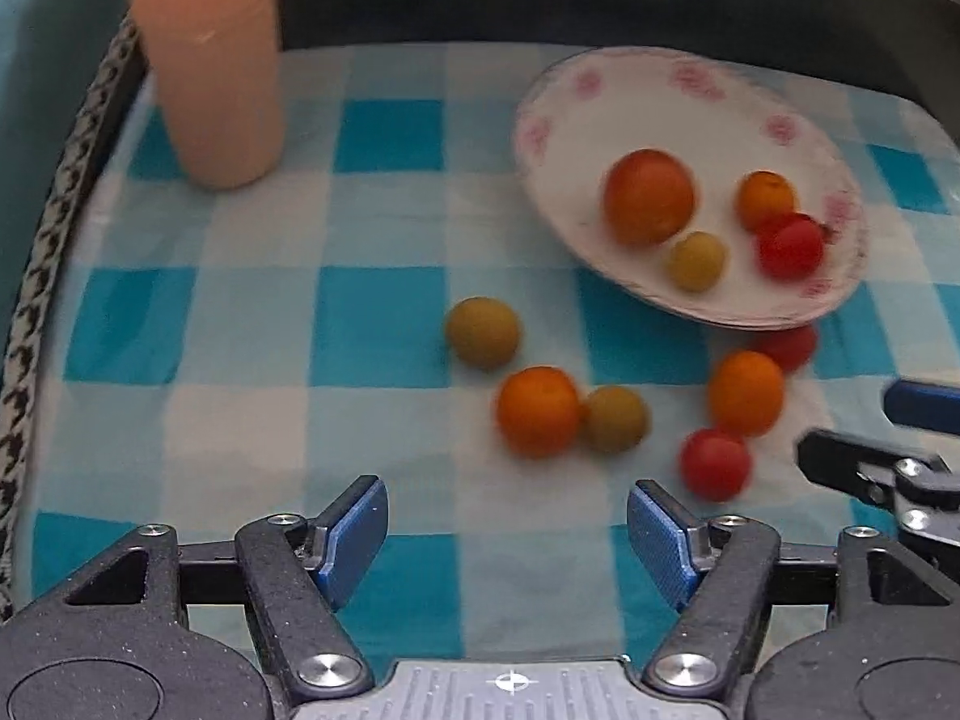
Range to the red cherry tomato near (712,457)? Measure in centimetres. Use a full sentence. The red cherry tomato near (712,457) has a depth from the camera of 21 cm.
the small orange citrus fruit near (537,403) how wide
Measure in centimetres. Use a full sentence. Measured across, the small orange citrus fruit near (537,403) comes to 3 cm.
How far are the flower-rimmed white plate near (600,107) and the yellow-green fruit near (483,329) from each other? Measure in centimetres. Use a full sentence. The estimated distance from the yellow-green fruit near (483,329) to the flower-rimmed white plate near (600,107) is 16 cm.
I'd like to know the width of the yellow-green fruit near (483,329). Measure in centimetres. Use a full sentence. The breadth of the yellow-green fruit near (483,329) is about 3 cm.
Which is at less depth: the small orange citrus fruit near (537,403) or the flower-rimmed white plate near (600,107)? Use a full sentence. Of the small orange citrus fruit near (537,403) and the flower-rimmed white plate near (600,107), the camera is closer to the small orange citrus fruit.
